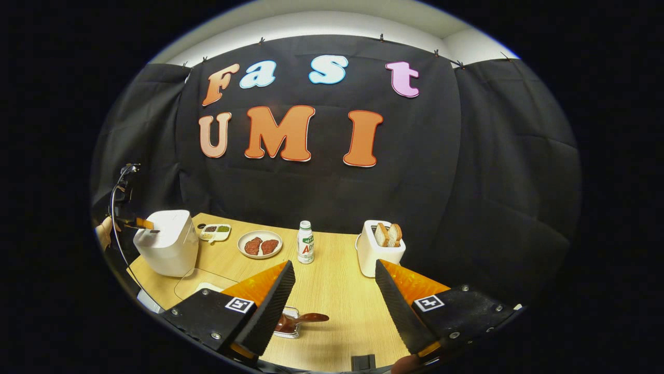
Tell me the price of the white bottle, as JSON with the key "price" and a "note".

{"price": null, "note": "can't tell from the photo"}

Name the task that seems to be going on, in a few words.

Preparing food, probably breakfast.

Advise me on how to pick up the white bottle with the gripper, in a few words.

Grip its sides gently, keeping it upright.

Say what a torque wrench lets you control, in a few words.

How tightly a bolt is turned.

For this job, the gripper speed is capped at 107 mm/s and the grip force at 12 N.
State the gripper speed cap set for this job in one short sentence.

The gripper speed is capped at 107 mm/s.

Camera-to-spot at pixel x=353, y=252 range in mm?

650 mm

